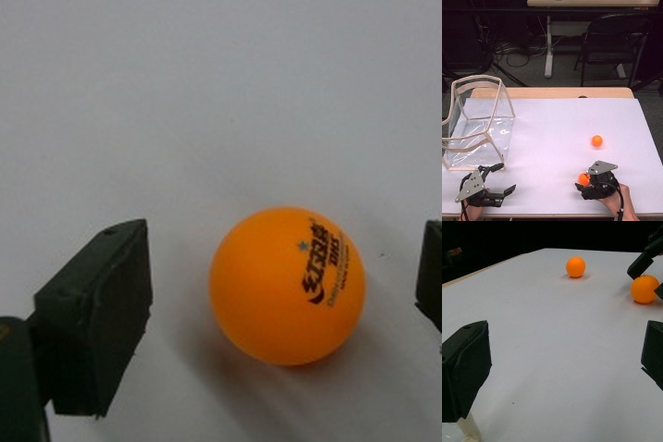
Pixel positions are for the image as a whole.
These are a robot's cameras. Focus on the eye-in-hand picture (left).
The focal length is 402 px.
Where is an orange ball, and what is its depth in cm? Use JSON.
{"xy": [286, 284], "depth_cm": 8.6}
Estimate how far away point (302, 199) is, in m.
0.142
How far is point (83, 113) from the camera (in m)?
0.155
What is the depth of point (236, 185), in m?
0.144
